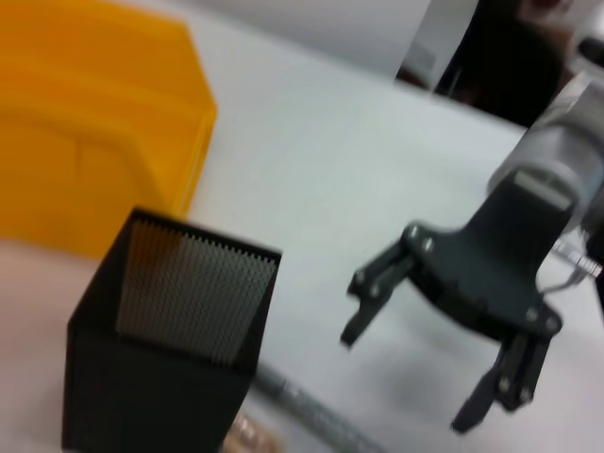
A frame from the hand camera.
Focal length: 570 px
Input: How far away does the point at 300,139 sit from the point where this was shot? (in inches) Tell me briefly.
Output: 21.7 inches, roughly.
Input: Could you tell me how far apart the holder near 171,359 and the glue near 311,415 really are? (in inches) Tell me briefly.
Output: Approximately 5.6 inches.
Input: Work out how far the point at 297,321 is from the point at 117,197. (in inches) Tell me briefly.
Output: Close to 5.7 inches.
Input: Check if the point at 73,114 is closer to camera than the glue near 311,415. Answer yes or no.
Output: Yes
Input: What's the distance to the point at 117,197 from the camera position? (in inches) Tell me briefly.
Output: Its depth is about 12.9 inches.
